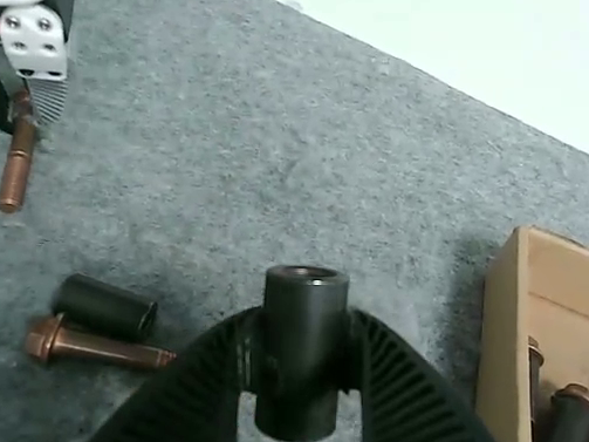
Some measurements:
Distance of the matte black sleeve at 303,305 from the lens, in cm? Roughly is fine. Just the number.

11

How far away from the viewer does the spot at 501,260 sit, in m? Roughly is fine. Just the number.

0.26

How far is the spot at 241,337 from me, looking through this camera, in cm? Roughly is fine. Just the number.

12

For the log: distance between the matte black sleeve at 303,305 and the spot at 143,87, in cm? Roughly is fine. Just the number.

24

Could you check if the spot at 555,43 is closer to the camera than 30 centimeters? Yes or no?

no

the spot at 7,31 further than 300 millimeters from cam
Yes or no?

no

